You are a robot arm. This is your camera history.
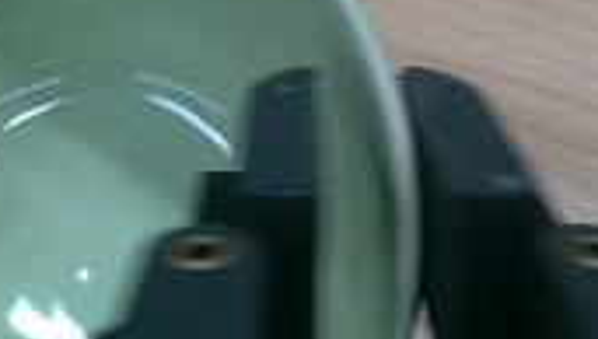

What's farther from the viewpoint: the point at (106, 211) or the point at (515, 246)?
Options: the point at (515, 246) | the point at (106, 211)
the point at (106, 211)
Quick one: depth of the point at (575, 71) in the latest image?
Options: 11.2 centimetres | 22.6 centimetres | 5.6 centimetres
22.6 centimetres
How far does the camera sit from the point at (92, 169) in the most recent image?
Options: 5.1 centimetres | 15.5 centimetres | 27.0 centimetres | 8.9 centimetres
15.5 centimetres
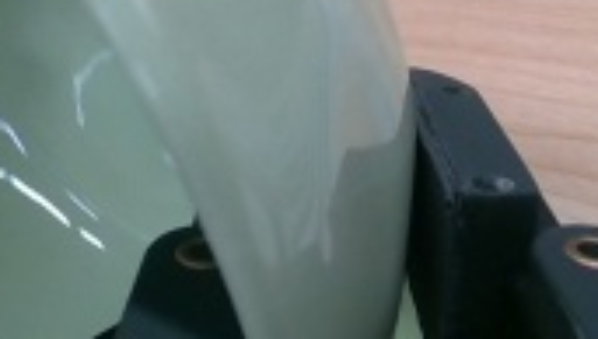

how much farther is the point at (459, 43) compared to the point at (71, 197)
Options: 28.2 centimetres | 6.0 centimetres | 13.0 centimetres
13.0 centimetres
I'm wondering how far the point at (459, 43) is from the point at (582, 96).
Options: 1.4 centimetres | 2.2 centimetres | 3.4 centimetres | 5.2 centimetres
5.2 centimetres
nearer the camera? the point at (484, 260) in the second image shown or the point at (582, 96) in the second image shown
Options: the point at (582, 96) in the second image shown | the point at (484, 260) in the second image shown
the point at (484, 260) in the second image shown
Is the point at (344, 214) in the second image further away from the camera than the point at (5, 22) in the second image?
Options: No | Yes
No
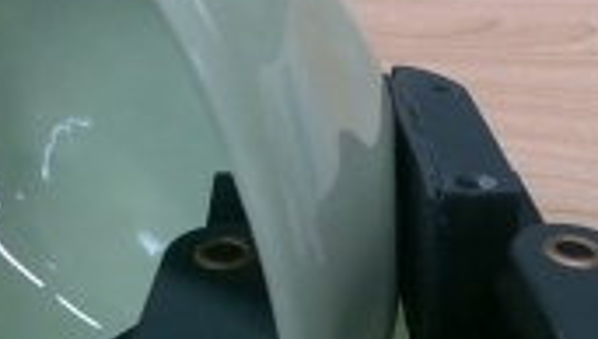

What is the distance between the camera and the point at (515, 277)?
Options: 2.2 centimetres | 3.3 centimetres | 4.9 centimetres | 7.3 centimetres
7.3 centimetres
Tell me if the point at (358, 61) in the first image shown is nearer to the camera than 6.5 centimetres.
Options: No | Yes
No
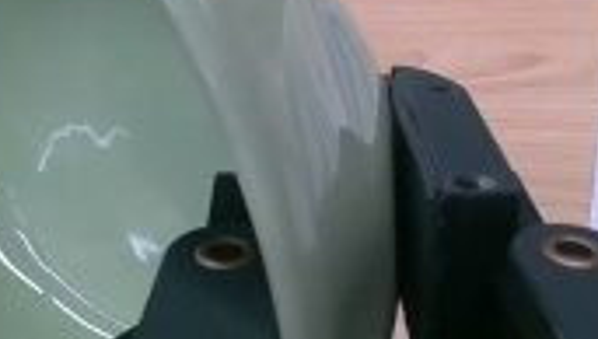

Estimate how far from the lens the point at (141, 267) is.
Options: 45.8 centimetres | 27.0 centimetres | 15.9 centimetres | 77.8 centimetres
15.9 centimetres
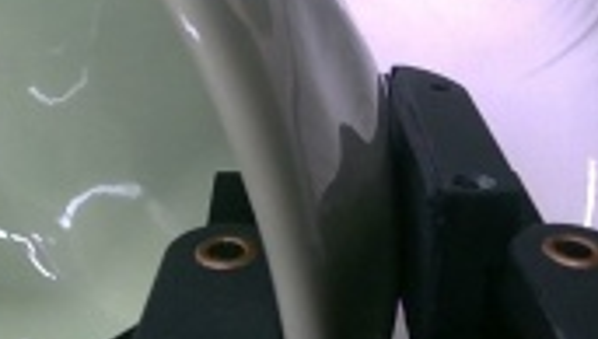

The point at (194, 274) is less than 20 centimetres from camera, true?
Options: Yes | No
Yes
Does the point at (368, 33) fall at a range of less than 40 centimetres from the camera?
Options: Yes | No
Yes
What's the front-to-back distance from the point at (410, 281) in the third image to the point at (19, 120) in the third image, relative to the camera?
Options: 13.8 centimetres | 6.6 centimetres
6.6 centimetres
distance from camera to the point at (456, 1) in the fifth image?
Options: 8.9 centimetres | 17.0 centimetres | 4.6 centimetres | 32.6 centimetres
17.0 centimetres
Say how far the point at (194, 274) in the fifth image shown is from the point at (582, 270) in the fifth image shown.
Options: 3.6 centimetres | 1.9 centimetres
3.6 centimetres
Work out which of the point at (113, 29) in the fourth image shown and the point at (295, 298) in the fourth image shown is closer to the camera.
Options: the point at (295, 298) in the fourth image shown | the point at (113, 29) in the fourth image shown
the point at (295, 298) in the fourth image shown
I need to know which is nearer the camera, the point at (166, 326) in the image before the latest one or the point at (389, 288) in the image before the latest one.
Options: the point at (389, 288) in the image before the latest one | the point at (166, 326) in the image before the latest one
the point at (166, 326) in the image before the latest one
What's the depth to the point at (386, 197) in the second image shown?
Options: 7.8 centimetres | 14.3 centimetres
7.8 centimetres
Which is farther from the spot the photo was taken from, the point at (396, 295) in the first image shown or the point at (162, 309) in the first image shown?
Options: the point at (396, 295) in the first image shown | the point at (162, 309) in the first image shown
the point at (396, 295) in the first image shown
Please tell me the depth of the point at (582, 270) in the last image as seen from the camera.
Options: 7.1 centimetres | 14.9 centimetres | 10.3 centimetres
7.1 centimetres
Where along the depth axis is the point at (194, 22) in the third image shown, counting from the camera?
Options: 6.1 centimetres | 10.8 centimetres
6.1 centimetres
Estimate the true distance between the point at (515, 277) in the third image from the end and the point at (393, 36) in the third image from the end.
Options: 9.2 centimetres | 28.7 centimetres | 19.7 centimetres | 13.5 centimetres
28.7 centimetres
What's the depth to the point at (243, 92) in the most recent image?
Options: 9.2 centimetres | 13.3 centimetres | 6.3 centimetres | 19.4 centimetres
6.3 centimetres
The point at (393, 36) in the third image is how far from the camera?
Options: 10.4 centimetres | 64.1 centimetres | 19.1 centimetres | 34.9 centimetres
34.9 centimetres
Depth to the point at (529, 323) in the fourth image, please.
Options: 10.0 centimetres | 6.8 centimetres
6.8 centimetres
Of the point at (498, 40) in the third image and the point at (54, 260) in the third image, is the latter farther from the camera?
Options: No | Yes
No
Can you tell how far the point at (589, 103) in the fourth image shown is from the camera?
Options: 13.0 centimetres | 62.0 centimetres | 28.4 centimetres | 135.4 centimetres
28.4 centimetres
